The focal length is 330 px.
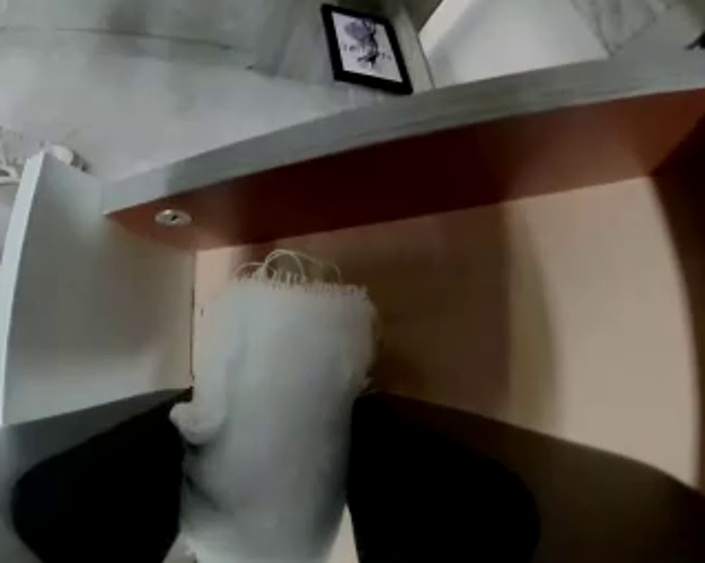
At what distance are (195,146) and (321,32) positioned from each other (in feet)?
1.328

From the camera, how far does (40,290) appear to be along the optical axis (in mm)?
68

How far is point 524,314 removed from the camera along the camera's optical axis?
113mm

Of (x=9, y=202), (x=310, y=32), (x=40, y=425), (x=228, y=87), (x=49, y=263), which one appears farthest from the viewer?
(x=228, y=87)

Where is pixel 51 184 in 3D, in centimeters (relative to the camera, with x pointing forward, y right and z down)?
(7.1, -8.9, -2.7)

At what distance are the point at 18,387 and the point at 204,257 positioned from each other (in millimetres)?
94

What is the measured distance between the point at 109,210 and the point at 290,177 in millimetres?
65

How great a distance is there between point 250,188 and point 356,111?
0.121 ft

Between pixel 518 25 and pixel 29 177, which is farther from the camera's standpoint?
pixel 518 25

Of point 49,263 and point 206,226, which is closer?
point 49,263

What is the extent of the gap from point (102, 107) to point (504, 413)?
2.900 ft

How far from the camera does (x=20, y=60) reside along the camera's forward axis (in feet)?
1.530

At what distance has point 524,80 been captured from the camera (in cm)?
6.8

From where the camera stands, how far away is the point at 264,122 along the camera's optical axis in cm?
72.8

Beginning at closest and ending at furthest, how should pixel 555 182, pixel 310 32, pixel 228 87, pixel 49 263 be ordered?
pixel 49 263
pixel 555 182
pixel 310 32
pixel 228 87

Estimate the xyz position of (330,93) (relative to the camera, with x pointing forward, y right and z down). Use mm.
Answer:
(826, -44, -511)

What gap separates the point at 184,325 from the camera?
132 mm

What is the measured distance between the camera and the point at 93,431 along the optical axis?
0.054 m

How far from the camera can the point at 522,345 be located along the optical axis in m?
0.112

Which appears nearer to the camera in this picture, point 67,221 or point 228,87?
point 67,221

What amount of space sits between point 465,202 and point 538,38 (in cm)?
55.5

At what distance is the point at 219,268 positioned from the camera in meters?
0.141

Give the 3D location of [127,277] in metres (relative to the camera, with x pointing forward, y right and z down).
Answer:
(0.102, -0.079, 0.001)
